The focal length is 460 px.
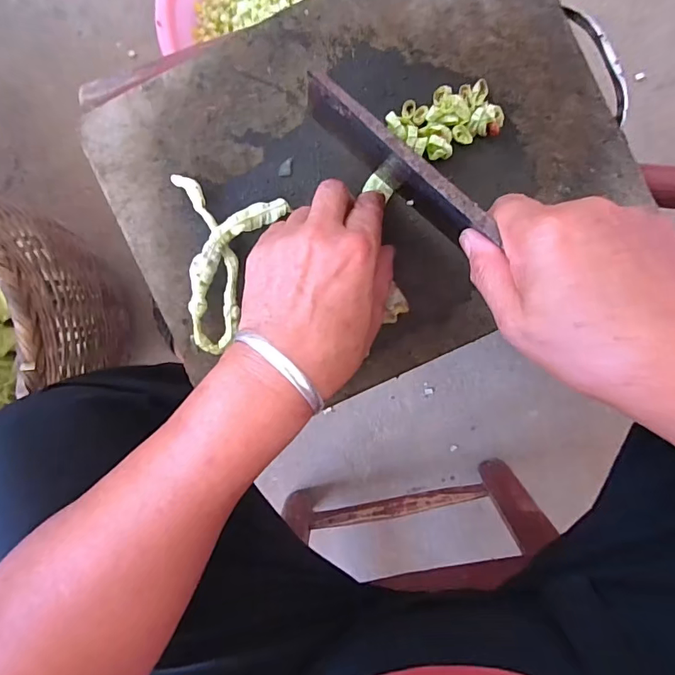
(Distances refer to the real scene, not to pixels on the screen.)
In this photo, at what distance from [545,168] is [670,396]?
0.676 feet

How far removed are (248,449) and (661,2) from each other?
0.86m

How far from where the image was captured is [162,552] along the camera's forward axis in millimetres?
232

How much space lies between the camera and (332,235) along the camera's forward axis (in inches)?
9.70

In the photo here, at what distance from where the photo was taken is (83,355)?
0.50 meters

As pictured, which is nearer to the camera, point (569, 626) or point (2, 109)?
point (569, 626)

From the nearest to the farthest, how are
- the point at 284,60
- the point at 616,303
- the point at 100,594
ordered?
1. the point at 616,303
2. the point at 100,594
3. the point at 284,60

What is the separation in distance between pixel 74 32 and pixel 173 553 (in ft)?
2.68

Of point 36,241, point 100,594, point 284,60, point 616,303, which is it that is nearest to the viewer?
point 616,303

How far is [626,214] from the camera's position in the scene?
7.97 inches

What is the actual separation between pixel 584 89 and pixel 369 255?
0.22 meters

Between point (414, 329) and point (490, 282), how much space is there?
111 millimetres

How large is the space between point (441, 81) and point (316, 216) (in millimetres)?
157

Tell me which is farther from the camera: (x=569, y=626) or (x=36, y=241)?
(x=36, y=241)

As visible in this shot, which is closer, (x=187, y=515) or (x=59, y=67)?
(x=187, y=515)

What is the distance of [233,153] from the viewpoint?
32.5 centimetres

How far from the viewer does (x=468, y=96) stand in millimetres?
316

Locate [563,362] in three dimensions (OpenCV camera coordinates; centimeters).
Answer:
(9.8, 1.0, 20.3)

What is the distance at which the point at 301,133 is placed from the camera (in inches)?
12.68

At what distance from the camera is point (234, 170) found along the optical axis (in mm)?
325

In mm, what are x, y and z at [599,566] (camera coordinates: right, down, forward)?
(182, 158, 339)

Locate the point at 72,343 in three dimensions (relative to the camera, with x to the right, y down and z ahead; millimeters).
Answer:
(-289, 4, 487)

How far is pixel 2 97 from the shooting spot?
2.272 feet
